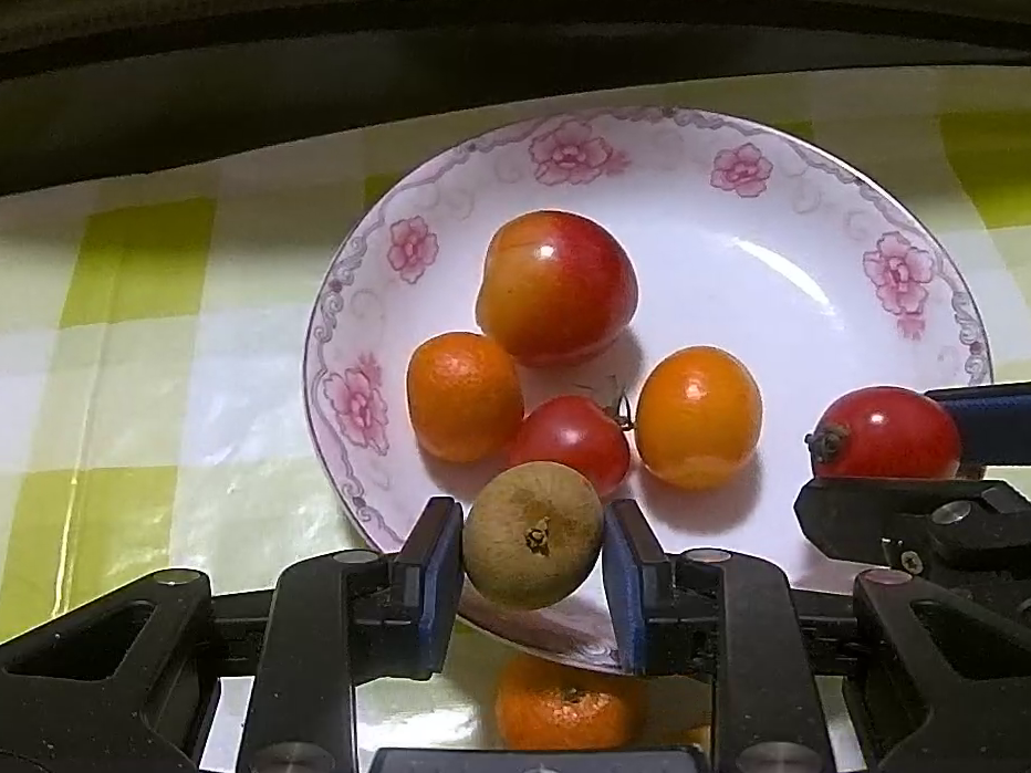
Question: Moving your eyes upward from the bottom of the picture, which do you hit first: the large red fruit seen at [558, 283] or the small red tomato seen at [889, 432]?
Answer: the small red tomato

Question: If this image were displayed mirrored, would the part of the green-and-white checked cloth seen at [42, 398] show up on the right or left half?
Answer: right

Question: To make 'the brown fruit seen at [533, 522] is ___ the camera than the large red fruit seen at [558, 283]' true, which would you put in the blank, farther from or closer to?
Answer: closer to

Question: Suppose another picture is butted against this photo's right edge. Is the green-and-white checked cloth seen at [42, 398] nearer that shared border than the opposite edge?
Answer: no

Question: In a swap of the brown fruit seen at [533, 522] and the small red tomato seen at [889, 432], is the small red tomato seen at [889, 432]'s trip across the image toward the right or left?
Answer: left

